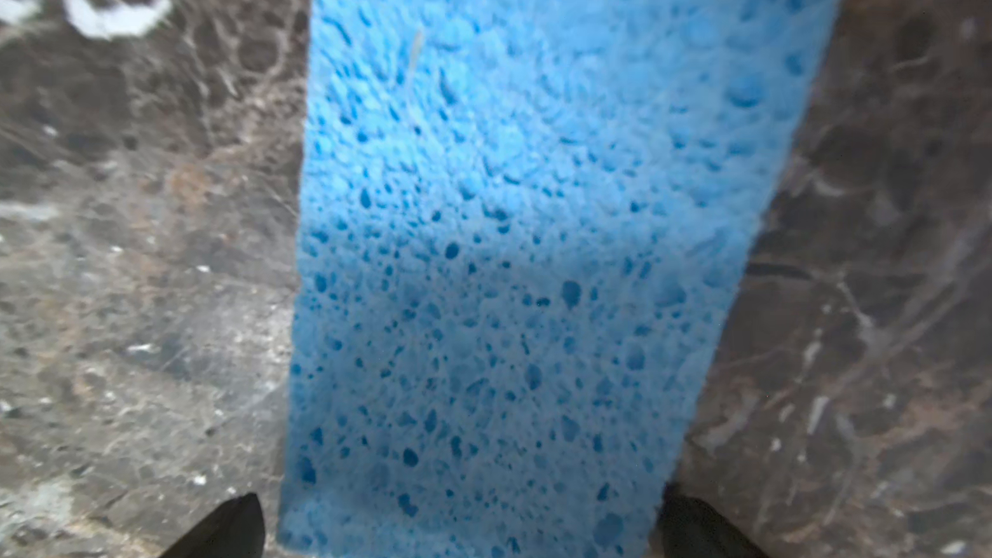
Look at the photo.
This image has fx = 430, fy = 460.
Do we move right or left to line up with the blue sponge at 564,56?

It's right for the blue sponge at 564,56.

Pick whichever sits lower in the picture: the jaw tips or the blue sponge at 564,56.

In the picture, the jaw tips appear lower than the blue sponge at 564,56.

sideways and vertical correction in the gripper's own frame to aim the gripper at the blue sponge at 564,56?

Move 0.017 m right and 0.086 m up.

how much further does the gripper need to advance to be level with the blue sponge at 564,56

Still 0.011 m.

